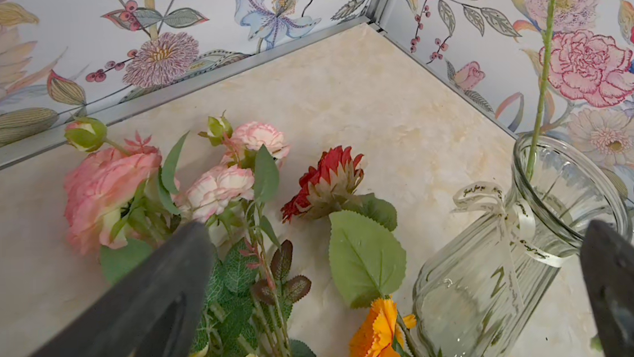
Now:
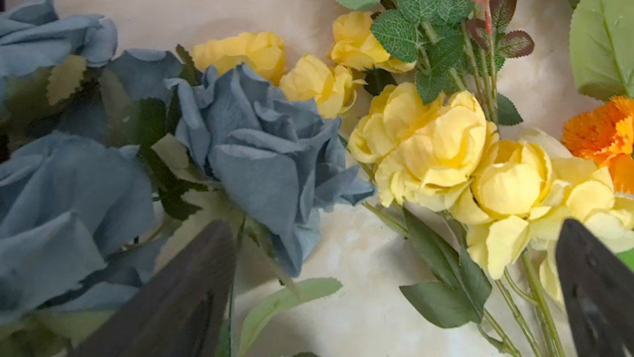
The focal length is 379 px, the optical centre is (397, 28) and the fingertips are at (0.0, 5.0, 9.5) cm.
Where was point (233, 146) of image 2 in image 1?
out of view
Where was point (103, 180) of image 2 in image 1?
out of view
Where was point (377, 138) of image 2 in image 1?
out of view
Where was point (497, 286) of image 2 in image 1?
out of view
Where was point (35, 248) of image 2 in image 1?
out of view
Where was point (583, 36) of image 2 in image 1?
[341, 262]
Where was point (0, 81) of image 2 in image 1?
out of view
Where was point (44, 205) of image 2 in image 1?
out of view
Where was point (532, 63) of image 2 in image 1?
[315, 298]
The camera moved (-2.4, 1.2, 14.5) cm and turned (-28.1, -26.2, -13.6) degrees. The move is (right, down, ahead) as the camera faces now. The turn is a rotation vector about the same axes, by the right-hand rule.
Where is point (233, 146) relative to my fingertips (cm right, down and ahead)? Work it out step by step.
Match in image 1: out of view, so can't triangulate
Estimated depth ≈ 13.6 cm
Right of the camera ≈ -5.9 cm
Down from the camera ≈ 4.0 cm
From the fingertips = (right, down, depth) − fingertips = (-5.9, 4.0, 13.6) − (0.0, 5.0, 9.5) = (-5.9, -1.0, 4.1) cm
If I closed now, would that point be between the fingertips? no
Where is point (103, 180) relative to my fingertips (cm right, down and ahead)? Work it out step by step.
Match in image 1: out of view, so can't triangulate
Estimated depth ≈ 12.0 cm
Right of the camera ≈ -9.3 cm
Down from the camera ≈ 4.5 cm
From the fingertips = (right, down, depth) − fingertips = (-9.3, 4.5, 12.0) − (0.0, 5.0, 9.5) = (-9.3, -0.5, 2.5) cm
If I closed now, would that point be between the fingertips? no
